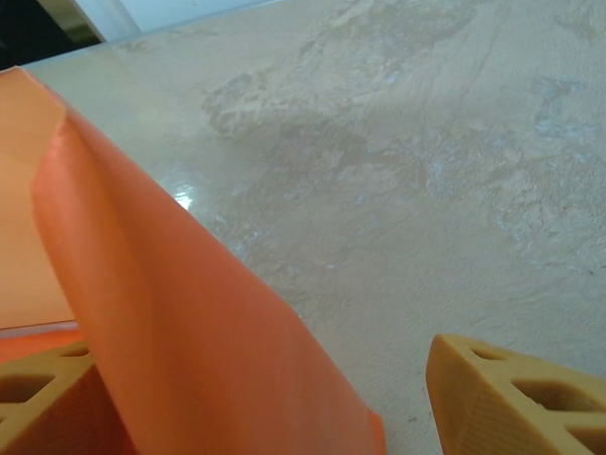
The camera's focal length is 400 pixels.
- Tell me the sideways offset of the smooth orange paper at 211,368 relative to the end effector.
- Left by 0.013 metres
